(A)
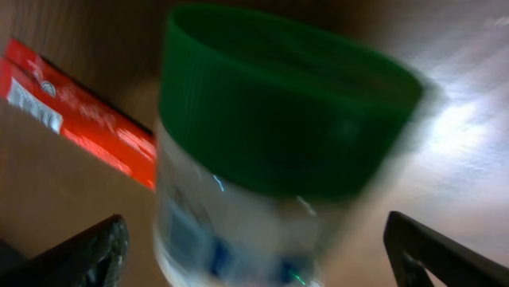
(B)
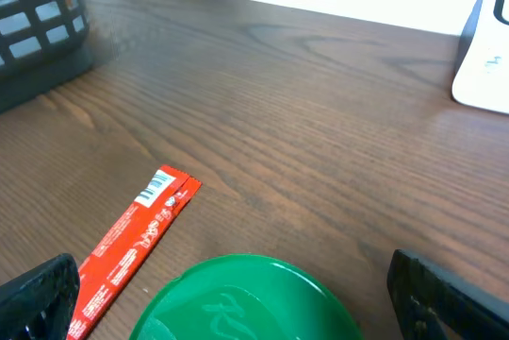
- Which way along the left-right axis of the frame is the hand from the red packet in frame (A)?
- Right
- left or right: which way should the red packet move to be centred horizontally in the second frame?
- Right
